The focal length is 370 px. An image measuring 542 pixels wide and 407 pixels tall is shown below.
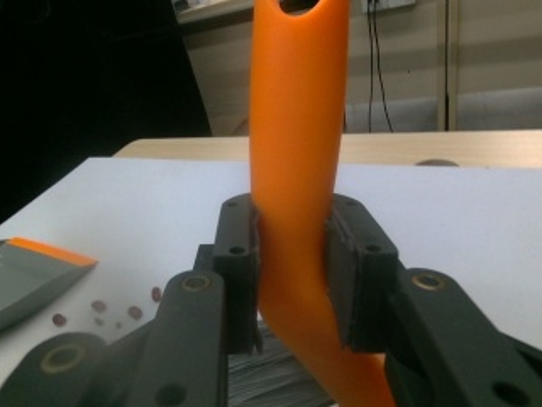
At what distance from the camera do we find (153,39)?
1.308 m

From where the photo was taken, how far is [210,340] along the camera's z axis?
0.055 m

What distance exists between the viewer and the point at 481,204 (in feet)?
1.004

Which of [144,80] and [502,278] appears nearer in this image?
[502,278]

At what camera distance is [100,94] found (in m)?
1.333

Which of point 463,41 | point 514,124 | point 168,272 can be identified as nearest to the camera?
point 168,272

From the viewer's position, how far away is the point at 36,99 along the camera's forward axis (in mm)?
1185

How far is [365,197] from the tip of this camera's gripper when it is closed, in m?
0.254

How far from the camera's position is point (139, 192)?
478 millimetres

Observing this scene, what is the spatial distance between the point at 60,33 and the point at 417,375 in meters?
1.560

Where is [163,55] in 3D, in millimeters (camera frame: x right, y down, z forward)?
(-396, -546, 1333)

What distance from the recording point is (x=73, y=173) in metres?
0.595

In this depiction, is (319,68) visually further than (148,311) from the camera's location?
No

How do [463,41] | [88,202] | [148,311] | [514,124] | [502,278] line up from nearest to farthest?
[502,278] < [148,311] < [88,202] < [463,41] < [514,124]

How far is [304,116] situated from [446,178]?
0.306 m

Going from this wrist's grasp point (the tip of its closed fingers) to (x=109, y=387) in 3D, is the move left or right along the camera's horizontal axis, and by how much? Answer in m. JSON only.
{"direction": "left", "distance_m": 0.029}

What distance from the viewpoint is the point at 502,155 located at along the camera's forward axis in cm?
38.0

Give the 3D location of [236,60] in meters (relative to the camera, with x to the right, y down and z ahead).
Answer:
(-0.150, -0.614, 1.570)

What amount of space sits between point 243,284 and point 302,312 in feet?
0.078

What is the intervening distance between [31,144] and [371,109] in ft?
4.004

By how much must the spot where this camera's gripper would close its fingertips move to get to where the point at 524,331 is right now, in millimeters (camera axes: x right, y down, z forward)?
(142, 68, 105)

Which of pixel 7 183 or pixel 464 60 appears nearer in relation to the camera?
pixel 7 183

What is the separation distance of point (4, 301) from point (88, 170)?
0.274m

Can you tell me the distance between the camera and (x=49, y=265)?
1.270 feet

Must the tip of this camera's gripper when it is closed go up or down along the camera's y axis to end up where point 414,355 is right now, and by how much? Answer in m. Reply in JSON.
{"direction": "down", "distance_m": 0.019}

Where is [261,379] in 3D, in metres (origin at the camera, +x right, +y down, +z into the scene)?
(-0.006, 0.110, 0.230)

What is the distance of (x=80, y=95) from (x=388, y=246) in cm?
148.5
